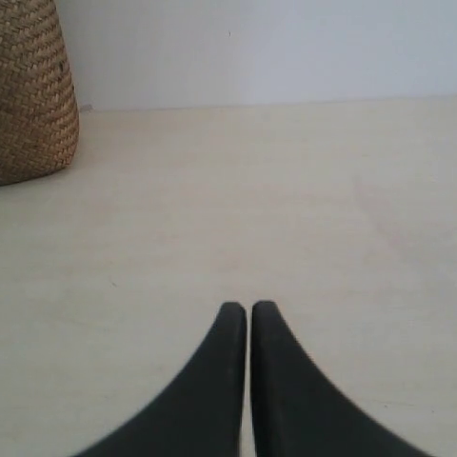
- the basket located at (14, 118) depth along approach from the fingertips (metres): 0.363
- the basket left/right of gripper: left
